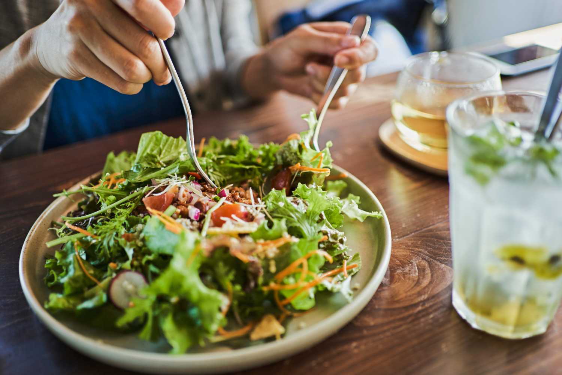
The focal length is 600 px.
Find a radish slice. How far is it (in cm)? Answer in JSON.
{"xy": [126, 288], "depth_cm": 36.6}
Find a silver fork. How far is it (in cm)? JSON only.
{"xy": [185, 111], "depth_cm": 44.6}
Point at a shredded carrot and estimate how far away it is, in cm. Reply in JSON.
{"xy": [316, 282], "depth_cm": 36.6}
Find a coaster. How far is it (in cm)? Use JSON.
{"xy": [411, 153], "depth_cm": 55.6}
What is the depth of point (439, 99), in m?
0.53
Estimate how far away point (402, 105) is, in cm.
55.6
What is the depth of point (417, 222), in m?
0.46
